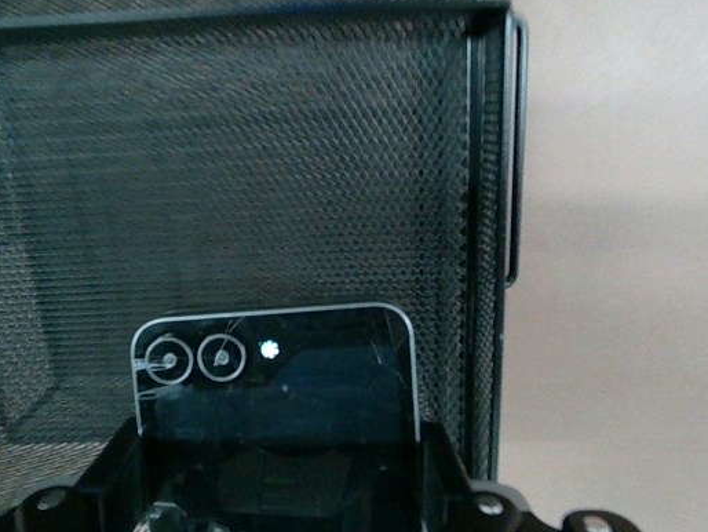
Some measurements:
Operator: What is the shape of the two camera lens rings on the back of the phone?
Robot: Circular.
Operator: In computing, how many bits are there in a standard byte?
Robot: Eight bits.
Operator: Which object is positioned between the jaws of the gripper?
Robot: A dark phone.
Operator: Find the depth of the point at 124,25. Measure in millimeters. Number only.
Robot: 143
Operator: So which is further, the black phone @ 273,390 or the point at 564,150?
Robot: point at 564,150
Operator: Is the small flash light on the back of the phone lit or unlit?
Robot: It appears lit.
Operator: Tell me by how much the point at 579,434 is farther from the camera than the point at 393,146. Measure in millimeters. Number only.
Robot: 64
